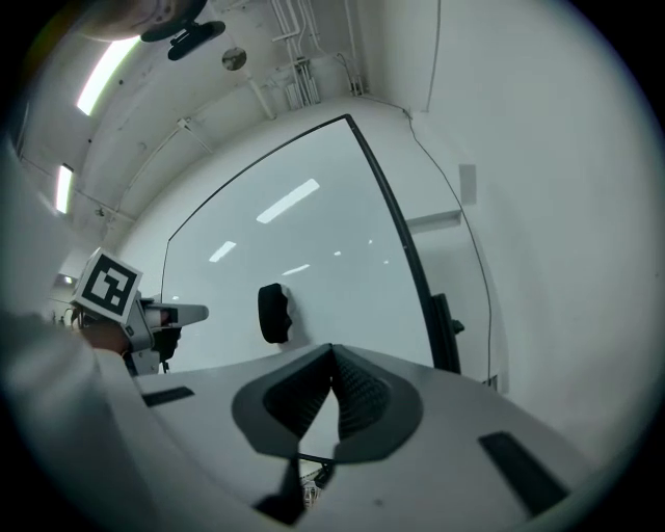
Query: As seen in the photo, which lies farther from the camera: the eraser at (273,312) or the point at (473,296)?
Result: It's the point at (473,296).
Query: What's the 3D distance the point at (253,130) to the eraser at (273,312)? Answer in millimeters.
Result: Approximately 1867 millimeters.
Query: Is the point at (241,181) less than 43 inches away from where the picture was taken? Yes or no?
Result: yes
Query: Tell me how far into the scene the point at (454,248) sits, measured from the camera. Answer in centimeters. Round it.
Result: Depth: 62 centimeters.
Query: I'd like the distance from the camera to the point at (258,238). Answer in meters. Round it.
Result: It's 0.37 meters away.
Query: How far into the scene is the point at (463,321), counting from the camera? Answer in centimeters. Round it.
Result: That's 54 centimeters.
